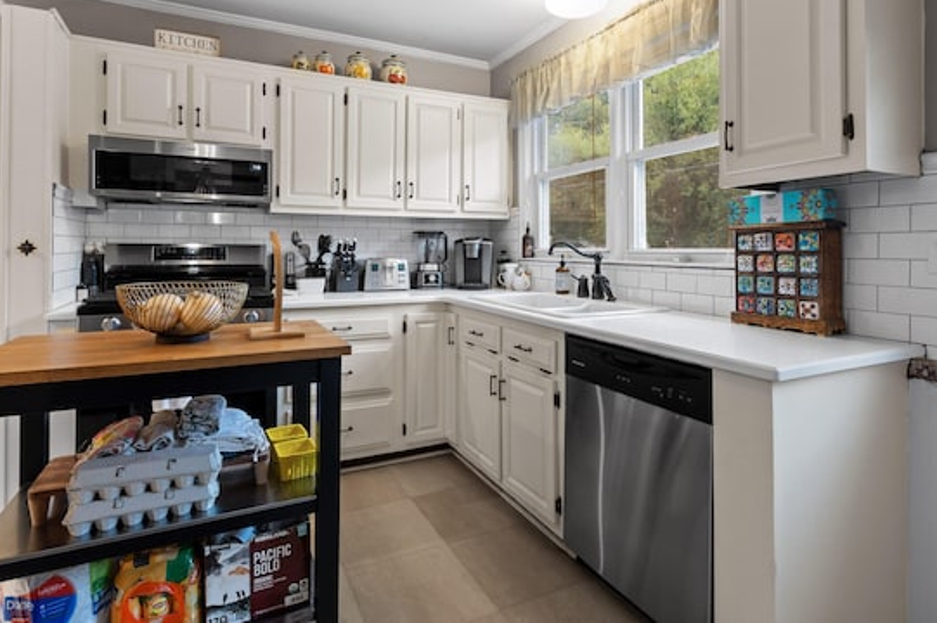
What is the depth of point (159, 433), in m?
1.289
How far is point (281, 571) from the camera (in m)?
1.298
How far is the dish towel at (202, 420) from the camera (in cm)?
140.3
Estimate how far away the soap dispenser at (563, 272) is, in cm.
295.3
